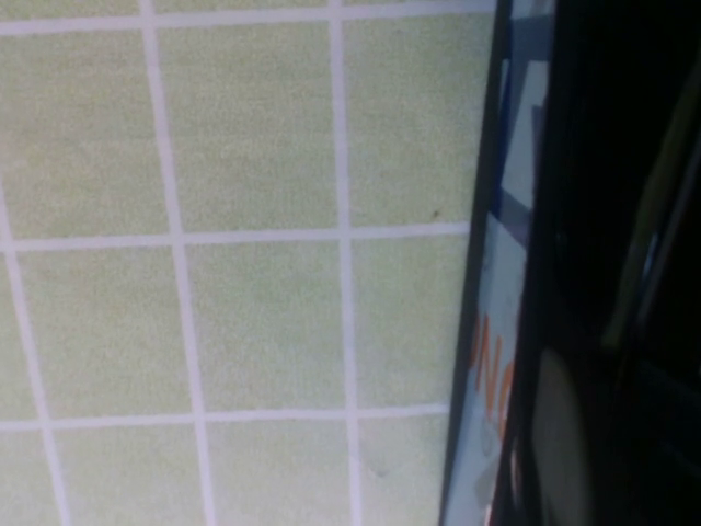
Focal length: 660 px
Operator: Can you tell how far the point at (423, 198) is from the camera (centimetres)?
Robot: The depth is 15.2 cm.
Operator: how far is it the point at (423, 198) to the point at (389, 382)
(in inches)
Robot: My estimate is 1.9 in.
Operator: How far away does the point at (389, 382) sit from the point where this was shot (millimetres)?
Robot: About 167 mm.
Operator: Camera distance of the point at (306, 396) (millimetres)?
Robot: It's 168 mm away.
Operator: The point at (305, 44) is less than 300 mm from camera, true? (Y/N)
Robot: Y
